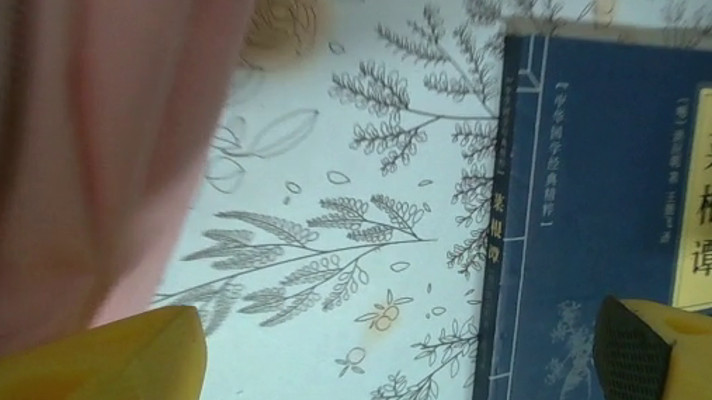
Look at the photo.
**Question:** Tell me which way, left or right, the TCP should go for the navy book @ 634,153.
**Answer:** Right.

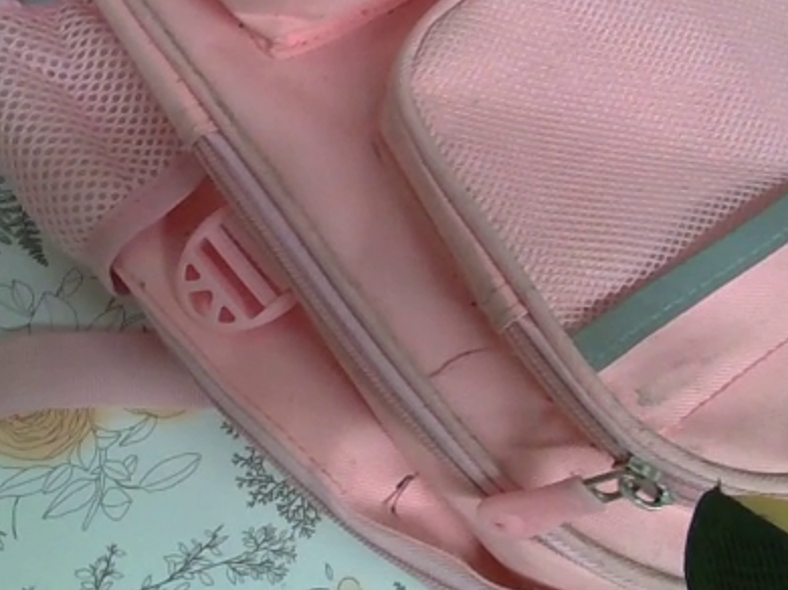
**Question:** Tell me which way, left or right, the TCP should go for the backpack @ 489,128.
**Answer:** Right.

